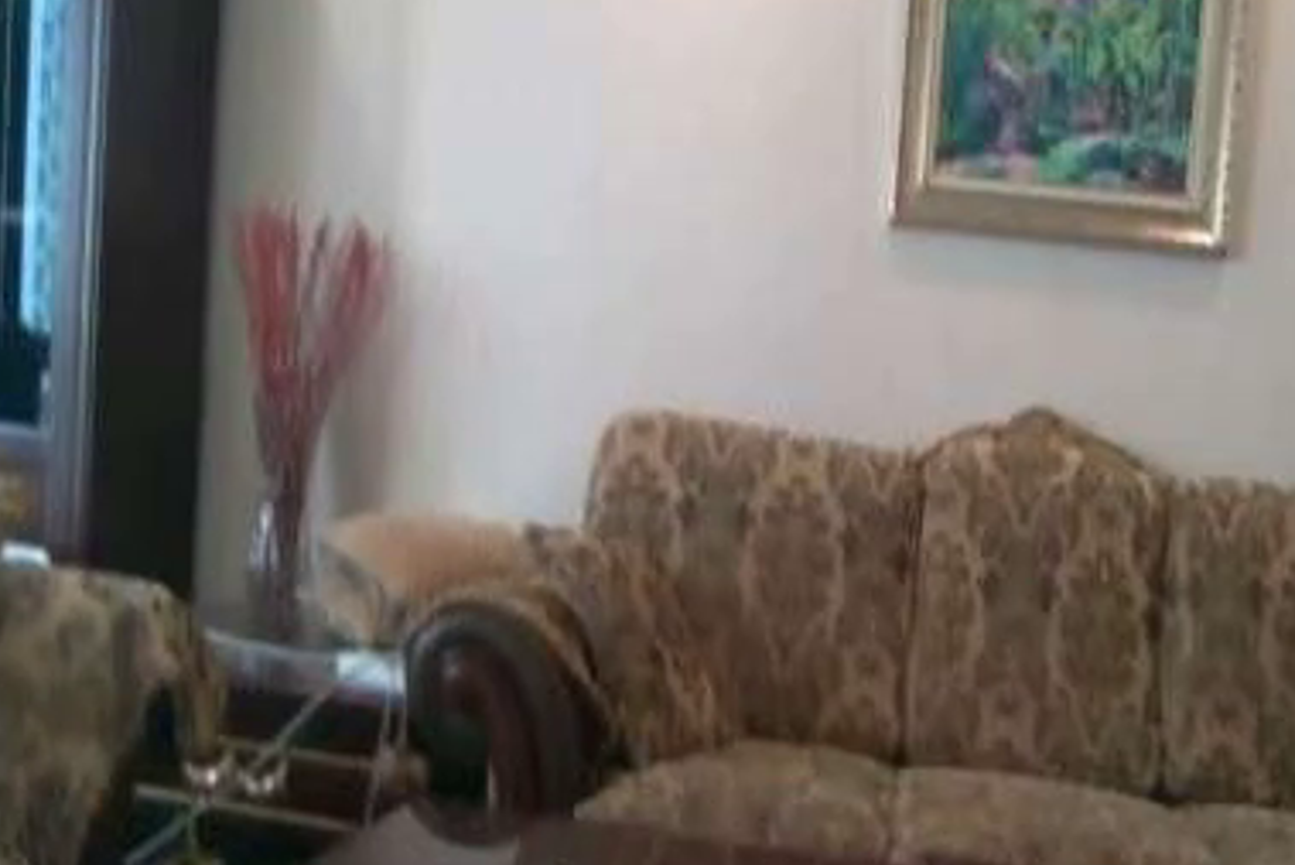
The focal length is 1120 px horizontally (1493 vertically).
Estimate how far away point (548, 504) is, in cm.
287.8
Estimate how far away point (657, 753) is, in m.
2.036
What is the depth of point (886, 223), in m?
2.776
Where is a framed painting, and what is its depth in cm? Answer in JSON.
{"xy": [1074, 83], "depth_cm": 270.0}
